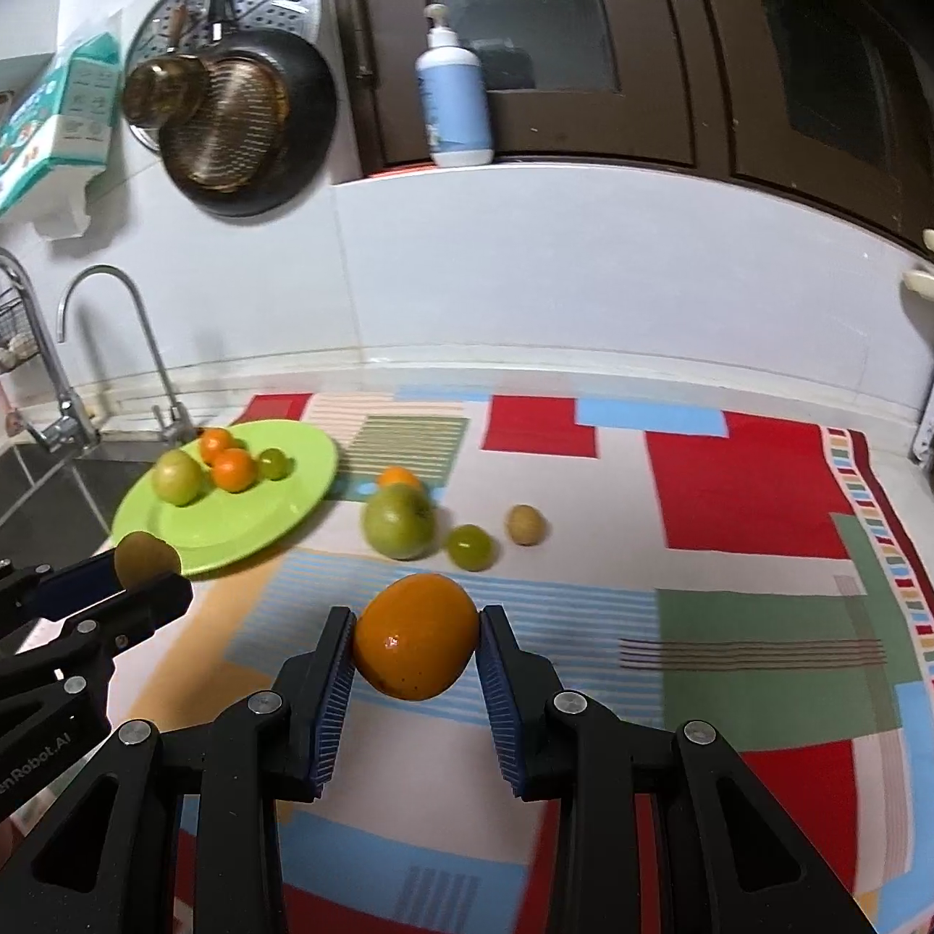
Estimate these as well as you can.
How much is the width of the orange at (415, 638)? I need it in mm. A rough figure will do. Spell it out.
Thirty-three millimetres
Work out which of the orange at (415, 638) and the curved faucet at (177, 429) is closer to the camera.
The orange
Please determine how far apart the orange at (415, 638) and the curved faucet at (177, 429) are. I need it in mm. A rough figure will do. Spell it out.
Four hundred ninety-four millimetres
